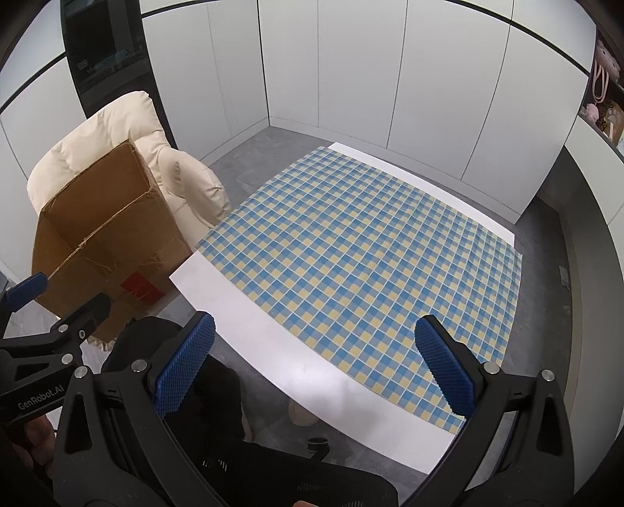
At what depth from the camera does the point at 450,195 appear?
504mm

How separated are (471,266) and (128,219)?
588mm

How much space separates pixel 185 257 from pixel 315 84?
4.190 feet

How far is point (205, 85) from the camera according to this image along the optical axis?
1002mm

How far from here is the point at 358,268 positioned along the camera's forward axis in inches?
15.51

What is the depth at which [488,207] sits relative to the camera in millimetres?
1108

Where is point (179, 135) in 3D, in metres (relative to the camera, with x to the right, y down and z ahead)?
(-0.723, -0.599, 1.052)

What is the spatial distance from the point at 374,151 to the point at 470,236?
1.061 meters

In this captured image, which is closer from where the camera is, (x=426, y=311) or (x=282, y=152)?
(x=426, y=311)

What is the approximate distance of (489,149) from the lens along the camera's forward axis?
88.9 centimetres

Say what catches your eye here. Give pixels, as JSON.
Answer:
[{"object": "box", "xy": [105, 234]}]

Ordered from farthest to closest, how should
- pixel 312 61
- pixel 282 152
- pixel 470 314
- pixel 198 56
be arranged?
1. pixel 282 152
2. pixel 312 61
3. pixel 198 56
4. pixel 470 314

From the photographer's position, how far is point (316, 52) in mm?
1014

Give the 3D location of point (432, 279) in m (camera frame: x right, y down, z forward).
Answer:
(0.207, 0.057, 0.378)

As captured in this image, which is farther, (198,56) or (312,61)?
(312,61)

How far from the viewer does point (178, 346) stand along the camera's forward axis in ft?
0.248

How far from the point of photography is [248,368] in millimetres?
701

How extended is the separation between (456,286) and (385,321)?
0.507 ft
